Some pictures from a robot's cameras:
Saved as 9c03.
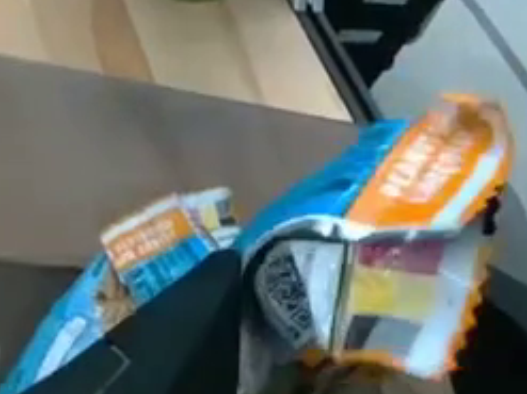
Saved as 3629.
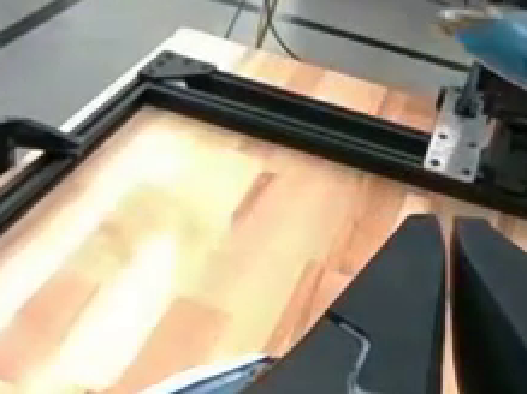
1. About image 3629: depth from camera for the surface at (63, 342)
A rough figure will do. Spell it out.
Five hundred thirty-seven millimetres.
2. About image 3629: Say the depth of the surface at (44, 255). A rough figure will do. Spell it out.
Five hundred ninety-six millimetres.
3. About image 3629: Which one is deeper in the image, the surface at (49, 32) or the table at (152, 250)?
The surface at (49, 32).
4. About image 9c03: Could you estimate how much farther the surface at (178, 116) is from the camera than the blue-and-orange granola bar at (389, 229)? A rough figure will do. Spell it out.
One hundred nine millimetres.
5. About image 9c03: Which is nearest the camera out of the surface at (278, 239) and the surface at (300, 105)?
The surface at (278, 239).
